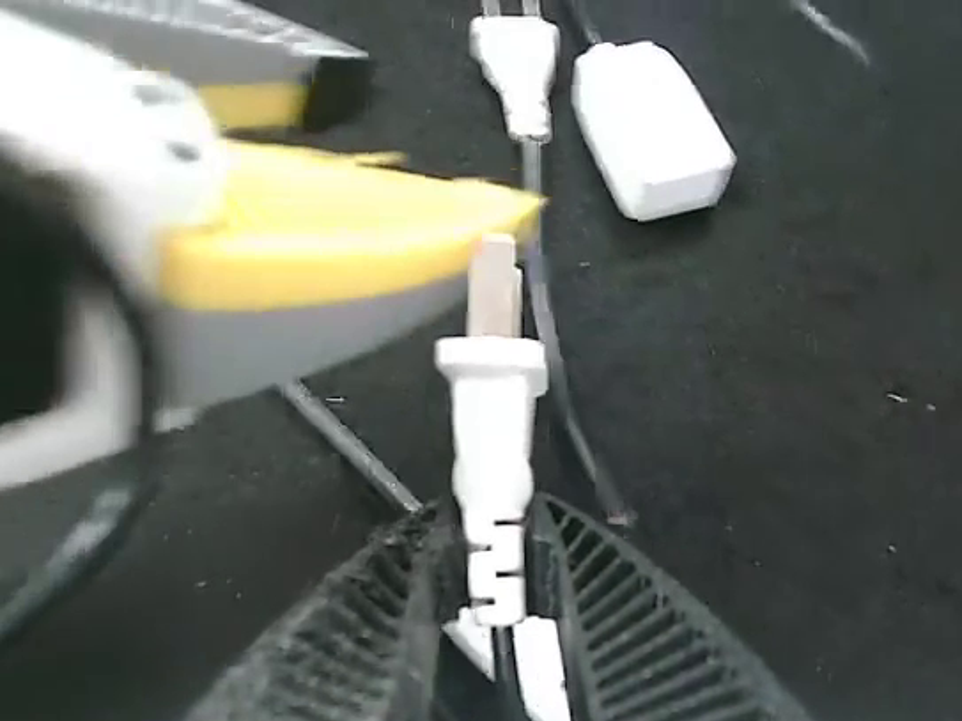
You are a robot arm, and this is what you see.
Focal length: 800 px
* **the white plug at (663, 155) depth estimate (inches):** 9
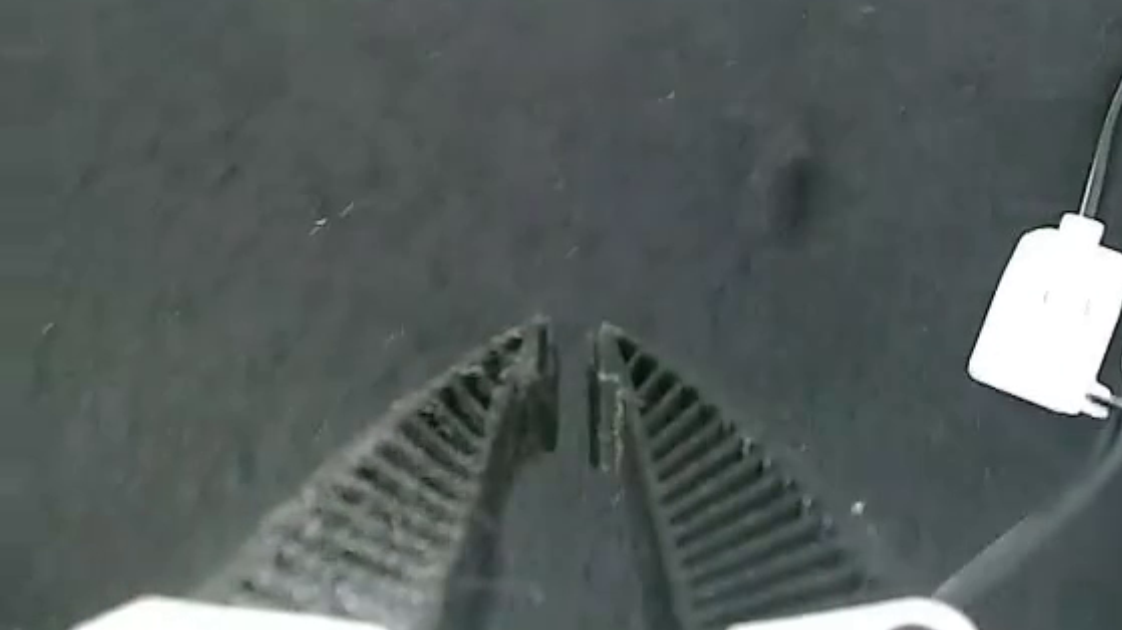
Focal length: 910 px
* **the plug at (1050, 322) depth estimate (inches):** 11
